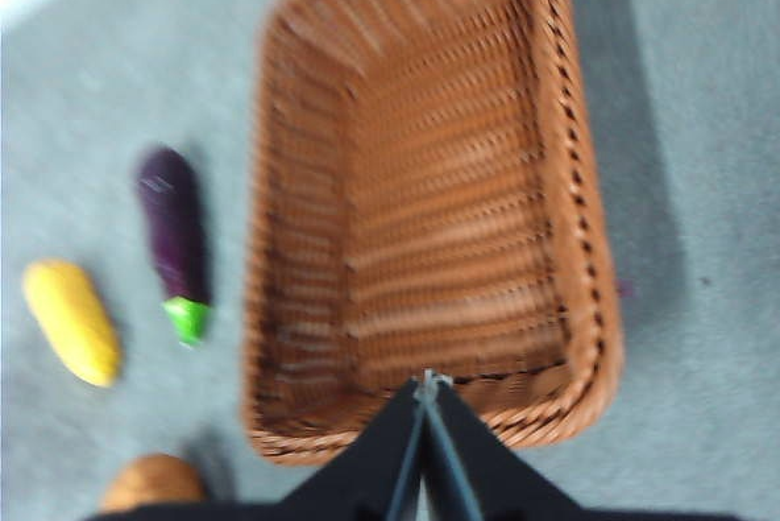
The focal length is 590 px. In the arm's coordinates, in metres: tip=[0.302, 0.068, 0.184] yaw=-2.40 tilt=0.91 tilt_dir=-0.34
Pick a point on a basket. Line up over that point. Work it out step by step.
Basket: pixel (428, 232)
Where the gripper would land: (622, 461)
Error right in the picture ≈ -0.089 m
Error up in the picture ≈ 0.128 m
Picture right, in the arm's axes = (cos(yaw), sin(yaw)) = (cos(-2.40), sin(-2.40)) = (-0.737, -0.675)
Picture up, in the arm's axes = (-sin(yaw), cos(yaw)) = (0.675, -0.737)
Move = error right × picture right + error up × picture up = -0.089 × (-0.737, -0.675) + 0.128 × (0.675, -0.737) = (0.152, -0.034) m
Goal = tip + move = (0.302, 0.068) + (0.152, -0.034) = (0.454, 0.034) m
Distance to move = √(0.152² + (-0.034)²) = 0.156 m
Already lined up (within 0.02 m)? 0.156 ≥ 0.02, so no
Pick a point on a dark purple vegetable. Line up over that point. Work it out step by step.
Dark purple vegetable: pixel (167, 189)
Where the gripper would land: (622, 461)
Error right in the picture ≈ -0.298 m
Error up in the picture ≈ 0.202 m
Picture right, in the arm's axes = (cos(yaw), sin(yaw)) = (cos(-2.40), sin(-2.40)) = (-0.737, -0.675)
Picture up, in the arm's axes = (-sin(yaw), cos(yaw)) = (0.675, -0.737)
Move = error right × picture right + error up × picture up = -0.298 × (-0.737, -0.675) + 0.202 × (0.675, -0.737) = (0.356, 0.052) m
Goal = tip + move = (0.302, 0.068) + (0.356, 0.052) = (0.658, 0.120) m
Distance to move = √(0.356² + 0.052²) = 0.360 m
Already lined up (within 0.02 m)? 0.360 ≥ 0.02, so no
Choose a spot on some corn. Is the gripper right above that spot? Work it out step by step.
Corn: pixel (66, 305)
Where the gripper would land: (622, 461)
Error right in the picture ≈ -0.400 m
Error up in the picture ≈ 0.129 m
Picture right, in the arm's axes = (cos(yaw), sin(yaw)) = (cos(-2.40), sin(-2.40)) = (-0.737, -0.675)
Picture up, in the arm's axes = (-sin(yaw), cos(yaw)) = (0.675, -0.737)
Move = error right × picture right + error up × picture up = -0.400 × (-0.737, -0.675) + 0.129 × (0.675, -0.737) = (0.382, 0.175) m
Goal = tip + move = (0.302, 0.068) + (0.382, 0.175) = (0.684, 0.243) m
Distance to move = √(0.382² + 0.175²) = 0.420 m
Lined up (within 0.02 m)? 0.420 ≥ 0.02, so no
